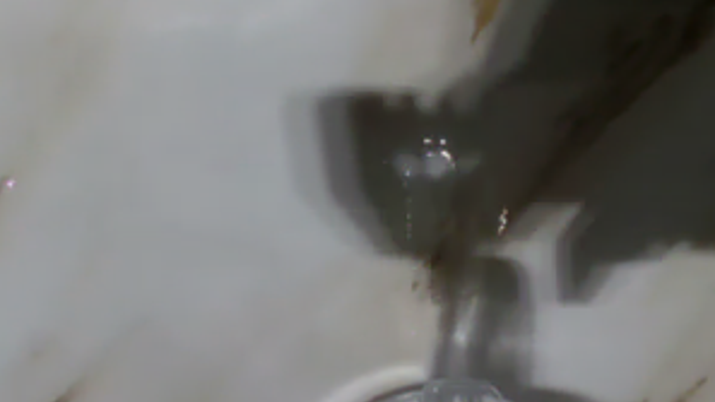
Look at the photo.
**i need the depth for the spot at [439, 54]
Measure in millimeters.**
273

**From the camera, how far is the spot at [533, 249], in millimeters?**
298

**What's the range from the camera to the spot at [564, 61], in millimeters?**
274

**Give me the depth of the spot at [97, 90]. Measure in millimeters.**
276

**How far back from the lens is the spot at [285, 13], in millimeters?**
268

**what depth is the spot at [562, 109] at
Measure in millimeters.**
280

